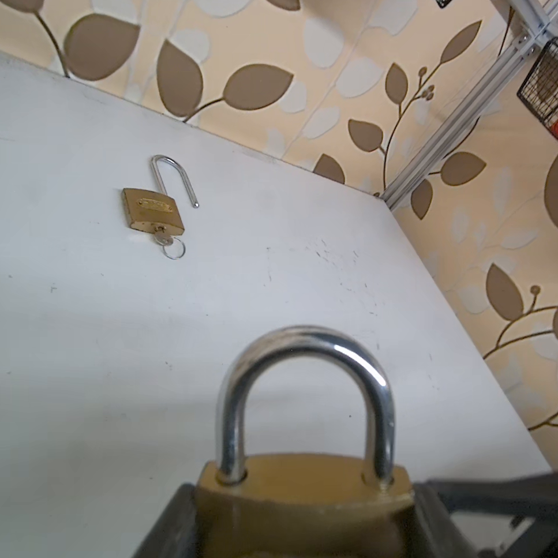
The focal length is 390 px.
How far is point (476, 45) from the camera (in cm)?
71.3
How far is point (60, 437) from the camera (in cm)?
25.0
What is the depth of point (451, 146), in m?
0.847
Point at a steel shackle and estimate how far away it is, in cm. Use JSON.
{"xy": [292, 341], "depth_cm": 7.8}
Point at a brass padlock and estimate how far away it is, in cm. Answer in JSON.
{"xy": [303, 520], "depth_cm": 7.6}
